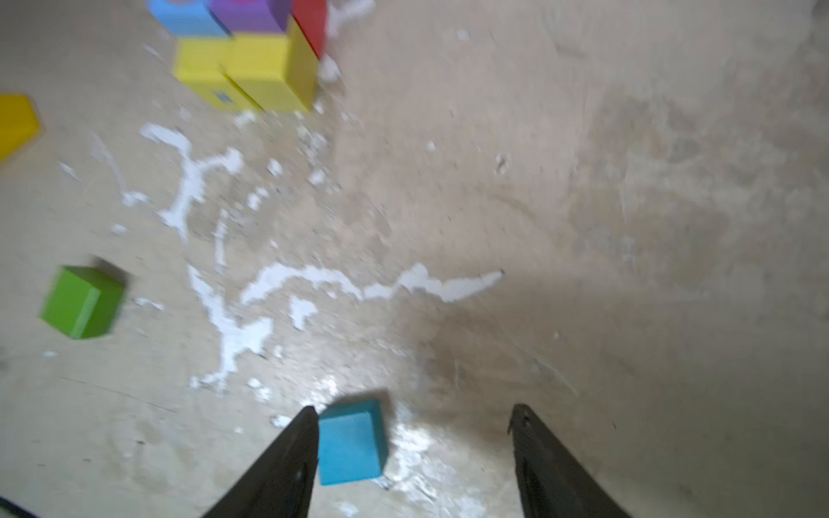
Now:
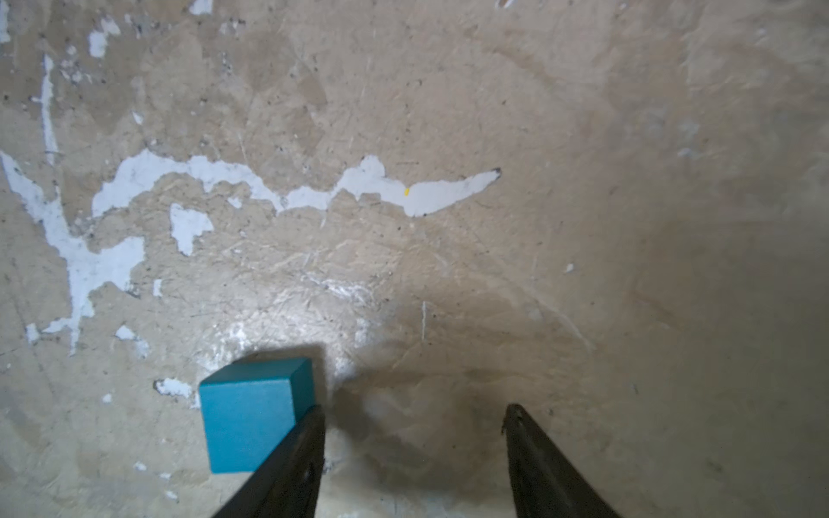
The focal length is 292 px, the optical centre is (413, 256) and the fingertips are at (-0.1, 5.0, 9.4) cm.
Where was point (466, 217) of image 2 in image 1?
[483, 302]
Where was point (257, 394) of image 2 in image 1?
[349, 424]
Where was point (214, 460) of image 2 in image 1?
[322, 475]
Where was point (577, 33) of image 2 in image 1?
[547, 186]
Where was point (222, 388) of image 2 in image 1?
[327, 421]
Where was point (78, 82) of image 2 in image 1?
[241, 223]
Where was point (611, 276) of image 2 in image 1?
[586, 341]
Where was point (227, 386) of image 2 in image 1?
[328, 420]
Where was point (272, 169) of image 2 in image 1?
[355, 273]
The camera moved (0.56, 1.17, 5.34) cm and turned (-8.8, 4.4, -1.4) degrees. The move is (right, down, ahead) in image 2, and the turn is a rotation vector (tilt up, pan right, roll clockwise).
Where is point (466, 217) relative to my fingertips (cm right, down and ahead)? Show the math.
In image 1: (483, 302)
Lens distortion: small, but non-square pixels can throw off triangulation
Depth ≈ 9.7 cm
Right of the camera = (x − centre x) × depth / focal length = (466 − 413) × 9.7 / 292 = 1.8 cm
Down from the camera = (y − centre y) × depth / focal length = (217 − 256) × 9.7 / 292 = -1.3 cm
From the fingertips = (right, down, depth) − fingertips = (1.8, -1.3, 9.7) − (-0.1, 5.0, 9.4) = (1.9, -6.3, 0.3) cm
Would closing now pinch that exact spot? no
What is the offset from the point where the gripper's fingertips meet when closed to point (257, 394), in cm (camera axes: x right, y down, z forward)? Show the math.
In image 1: (349, 424)
Lens distortion: small
With the camera's turn undone = (349, 424) rotated by (8.8, -4.4, 1.4) degrees = (327, 370)
Parallax in x = 327 − 257 = 70 px
Pixels from centre = 327 − 413 = -86 px
Depth = (focal length × move right − pixels from centre × move ahead) / parallax = (292 × 0.56 − (-86) × 5.34) / 70 = (163.52 − (-459.24)) / 70 = 622.76 / 70 = 8.9 cm
Right of the camera ≈ -4.7 cm
Down from the camera ≈ 3.9 cm
From the fingertips = (right, down, depth) − fingertips = (-4.7, 3.9, 8.9) − (-0.1, 5.0, 9.4) = (-4.6, -1.1, -0.5) cm
Would closing now pinch that exact spot? maybe
